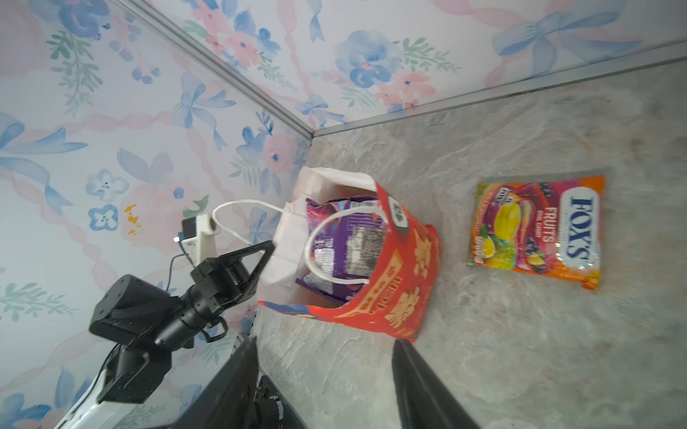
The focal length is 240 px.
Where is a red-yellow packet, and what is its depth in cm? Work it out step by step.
Position in the image: (535, 231)
Endpoints: (533, 274), (538, 182)
Size in the image = √((538 - 533)² + (274 - 182)²) = 92 px
Real size ≈ 12.1 cm
Depth = focal length · real size / size in the image = 240 · 12.1 / 92 = 31.6 cm
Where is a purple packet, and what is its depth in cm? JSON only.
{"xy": [349, 243], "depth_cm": 32.0}
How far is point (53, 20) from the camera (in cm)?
51.0
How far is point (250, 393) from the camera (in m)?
0.066
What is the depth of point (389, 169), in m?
0.583
